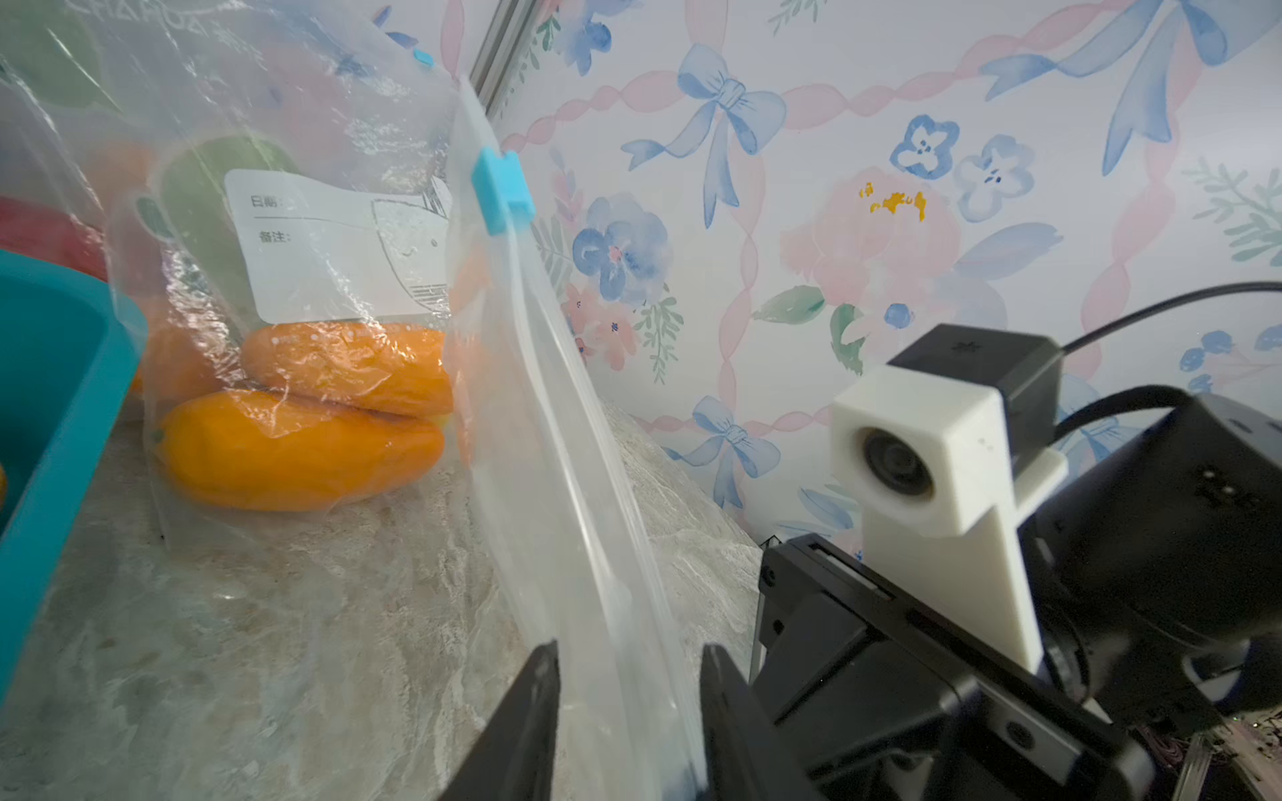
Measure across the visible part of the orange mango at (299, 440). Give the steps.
Actual size ≈ 6.4 cm
Endpoints: (290, 510), (306, 398)
Size in pixels = √((306 - 290)² + (510 - 398)²) = 113 px
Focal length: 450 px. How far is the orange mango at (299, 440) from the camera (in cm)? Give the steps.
Distance = focal length · actual size / size in pixels = 450 · 6.4 / 113 = 25.5 cm
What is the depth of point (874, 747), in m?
0.112
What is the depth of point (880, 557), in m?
0.152
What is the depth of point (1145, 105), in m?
0.422
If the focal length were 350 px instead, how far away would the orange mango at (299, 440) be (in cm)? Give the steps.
Distance = focal length · actual size / size in pixels = 350 · 6.4 / 113 = 19.8 cm
